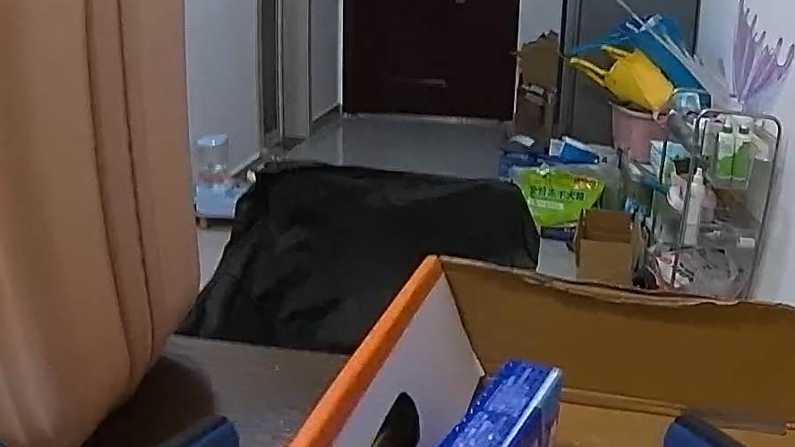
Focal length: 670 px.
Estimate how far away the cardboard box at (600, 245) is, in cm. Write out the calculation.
True size ≈ 19.3 cm
Opposite edges: (575, 242), (642, 251)
Apparent size = sqrt((642 - 575)^2 + (251 - 242)^2) = 68 px
Depth = focal length * true size / apparent size = 670 * 19.3 / 68 = 190.2 cm
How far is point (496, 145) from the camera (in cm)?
401.8
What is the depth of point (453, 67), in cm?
440.2
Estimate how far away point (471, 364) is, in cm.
33.0
